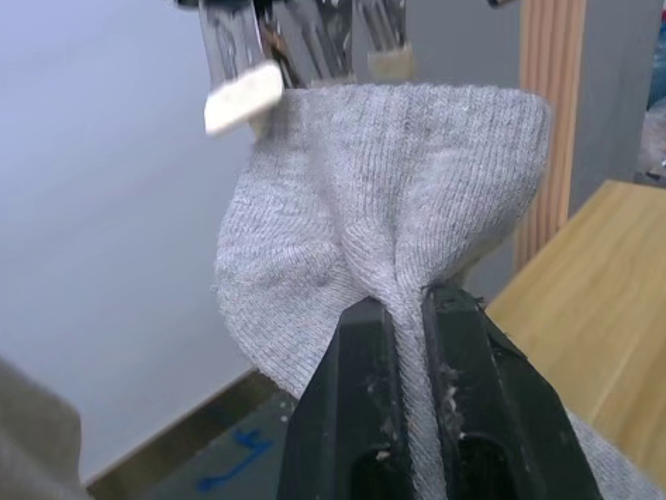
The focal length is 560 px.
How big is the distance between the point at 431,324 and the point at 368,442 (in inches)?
0.99

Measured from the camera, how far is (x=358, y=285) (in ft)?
0.363

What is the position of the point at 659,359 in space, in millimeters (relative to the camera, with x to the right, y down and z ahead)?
(205, 69, 331)

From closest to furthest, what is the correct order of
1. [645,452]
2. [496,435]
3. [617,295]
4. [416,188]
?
[496,435] < [416,188] < [645,452] < [617,295]

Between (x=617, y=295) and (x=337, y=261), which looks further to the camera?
(x=617, y=295)

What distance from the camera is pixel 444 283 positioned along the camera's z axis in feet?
0.326

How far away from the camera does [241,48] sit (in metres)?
0.138

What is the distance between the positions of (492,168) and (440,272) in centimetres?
2.5

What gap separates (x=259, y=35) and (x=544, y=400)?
0.108m

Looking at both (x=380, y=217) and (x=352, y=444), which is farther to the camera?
(x=380, y=217)

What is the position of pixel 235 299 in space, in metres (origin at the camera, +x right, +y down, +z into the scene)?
(-0.021, 0.011, 0.122)

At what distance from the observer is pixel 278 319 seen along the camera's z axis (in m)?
0.118

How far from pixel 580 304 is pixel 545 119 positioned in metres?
0.315

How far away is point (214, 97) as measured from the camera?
0.139 metres

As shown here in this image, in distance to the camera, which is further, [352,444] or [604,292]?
[604,292]

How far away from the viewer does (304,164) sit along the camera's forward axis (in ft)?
0.424

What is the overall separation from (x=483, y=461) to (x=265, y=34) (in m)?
0.115

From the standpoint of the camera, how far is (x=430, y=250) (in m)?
0.103

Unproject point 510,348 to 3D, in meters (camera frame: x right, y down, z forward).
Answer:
(0.026, 0.015, 0.080)

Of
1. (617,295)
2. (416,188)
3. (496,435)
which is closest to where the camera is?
(496,435)

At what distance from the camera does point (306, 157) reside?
0.423 feet

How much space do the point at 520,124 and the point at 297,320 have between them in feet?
0.199

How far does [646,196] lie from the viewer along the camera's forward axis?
0.468m
